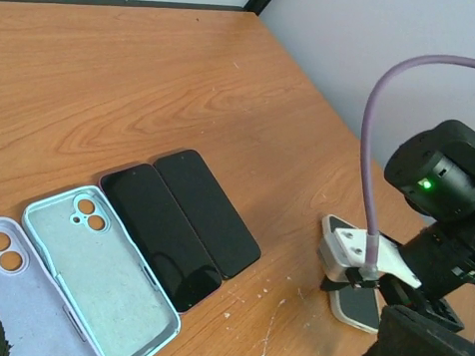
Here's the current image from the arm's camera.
Q1. In this wrist photo, which way must the case at (98, 266) be shifted sideways to sit at the horizontal centre?
A1. Right

Q2. Toward which side of the image, left or right, must the phone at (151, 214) move to be horizontally centred?
A2. Right

